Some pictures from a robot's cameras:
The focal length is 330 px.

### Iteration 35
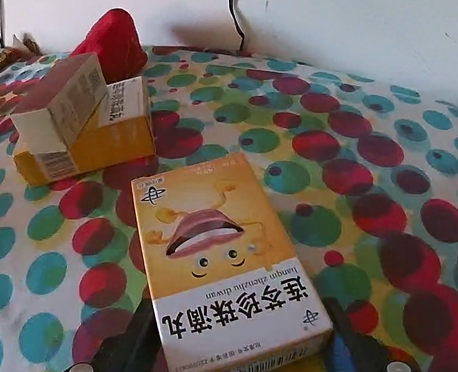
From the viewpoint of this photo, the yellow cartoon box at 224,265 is 0.105 metres away.

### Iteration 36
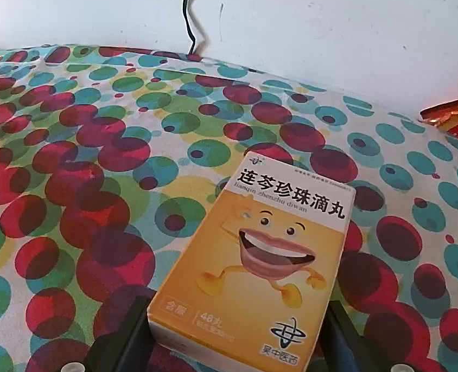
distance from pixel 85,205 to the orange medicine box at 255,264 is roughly 0.098 metres
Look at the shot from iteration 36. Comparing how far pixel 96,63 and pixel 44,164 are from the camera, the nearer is pixel 44,164.
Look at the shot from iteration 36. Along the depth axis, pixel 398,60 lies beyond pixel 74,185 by 0.062 metres.
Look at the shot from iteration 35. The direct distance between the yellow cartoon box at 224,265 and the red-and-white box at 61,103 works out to 0.116 metres.
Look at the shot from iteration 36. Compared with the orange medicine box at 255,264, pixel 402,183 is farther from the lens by 0.084 metres.
